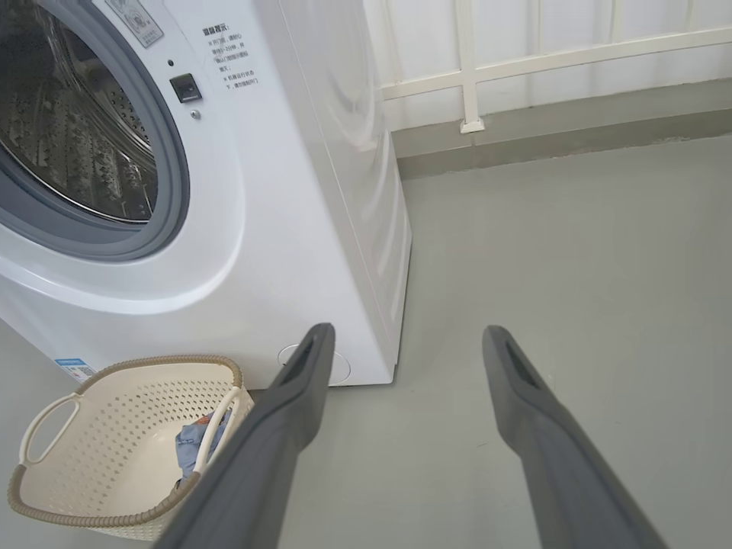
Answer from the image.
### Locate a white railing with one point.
596,52

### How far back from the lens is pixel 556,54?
Around 38.0 inches.

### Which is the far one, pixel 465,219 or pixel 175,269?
Pixel 465,219.

